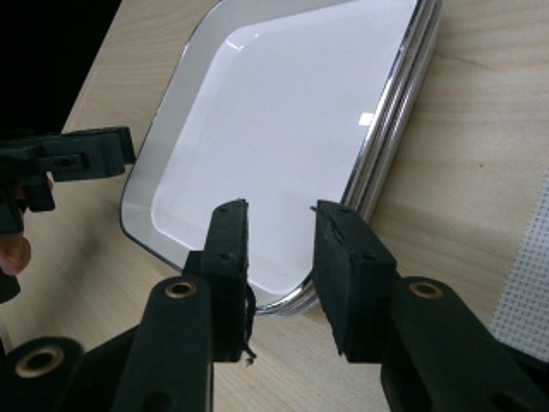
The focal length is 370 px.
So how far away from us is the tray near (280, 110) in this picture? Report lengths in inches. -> Measured from the camera, the tray near (280, 110) is 7.6 in away.
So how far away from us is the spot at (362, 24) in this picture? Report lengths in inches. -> Measured from the camera, the spot at (362, 24) is 6.8 in away.
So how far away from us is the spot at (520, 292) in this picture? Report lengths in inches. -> Measured from the camera, the spot at (520, 292) is 4.3 in away.
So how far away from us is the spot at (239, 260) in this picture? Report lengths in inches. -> Measured from the camera, the spot at (239, 260) is 3.0 in away.
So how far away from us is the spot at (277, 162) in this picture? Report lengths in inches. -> Measured from the camera, the spot at (277, 162) is 7.2 in away.
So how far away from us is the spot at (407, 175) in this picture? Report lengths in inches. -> Measured from the camera, the spot at (407, 175) is 5.7 in away.
